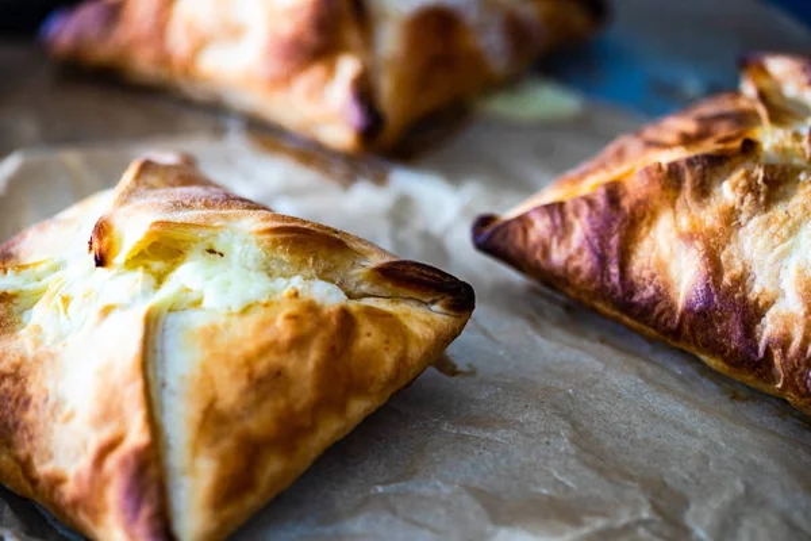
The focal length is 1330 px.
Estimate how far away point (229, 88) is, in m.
0.30
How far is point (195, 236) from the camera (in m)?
0.21
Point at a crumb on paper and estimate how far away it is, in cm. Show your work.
Location: (533, 102)
Edges: (477, 103), (581, 100)
Size in pixels = √((581 - 477)² + (103 - 100)²) = 104 px
Actual size ≈ 2.5 cm
Distance from the camera = focal length × actual size / size in pixels = 1330 × 2.5 / 104 = 32.0 cm
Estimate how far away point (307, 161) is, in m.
0.29
